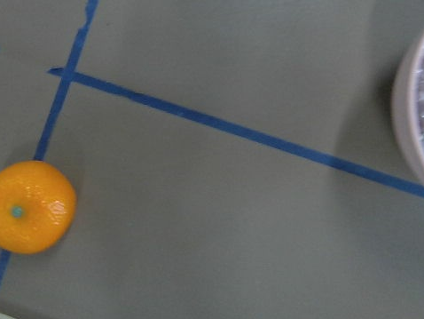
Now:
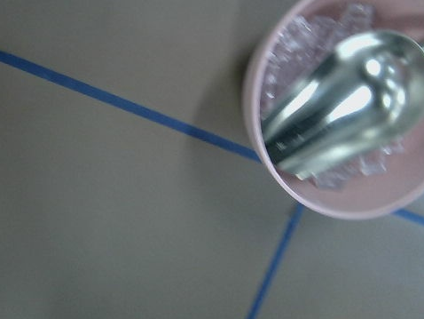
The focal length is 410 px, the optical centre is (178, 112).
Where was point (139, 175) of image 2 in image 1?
[280, 213]
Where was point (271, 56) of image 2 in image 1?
[421, 70]
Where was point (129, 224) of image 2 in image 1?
[274, 268]
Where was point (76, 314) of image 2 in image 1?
out of view
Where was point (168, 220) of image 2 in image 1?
[318, 265]
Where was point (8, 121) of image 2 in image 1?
[146, 160]
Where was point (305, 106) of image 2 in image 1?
out of view
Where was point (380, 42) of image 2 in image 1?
out of view
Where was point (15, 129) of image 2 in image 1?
[153, 168]
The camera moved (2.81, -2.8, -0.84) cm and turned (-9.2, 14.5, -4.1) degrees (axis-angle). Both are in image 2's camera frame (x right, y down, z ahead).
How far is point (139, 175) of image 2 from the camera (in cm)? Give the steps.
Match in image 1: (280, 213)
Lens distortion: small
Without the rotation = (280, 213) rotated by (9.2, -14.5, 4.1) degrees = (168, 146)
Shift in x = 168 - 139 = 29 px
Pixels from centre = 168 - 178 = -10 px
Depth = (focal length * move right - pixels from centre * move ahead) / shift = (410 * 2.81 - (-10) * (-0.84)) / 29 = (1152.1 - 8.4) / 29 = 1143.7 / 29 = 39.4 cm
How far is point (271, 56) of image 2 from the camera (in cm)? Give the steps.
Match in image 1: (421, 70)
Lens distortion: small
Without the rotation = (421, 70) rotated by (9.2, -14.5, 4.1) degrees = (305, 23)
Shift in x = 305 - 271 = 34 px
Pixels from centre = 305 - 178 = 127 px
Depth = (focal length * move right - pixels from centre * move ahead) / shift = (410 * 2.81 - 127 * (-0.84)) / 34 = (1152.1 - (-106.68)) / 34 = 1258.78 / 34 = 37.0 cm
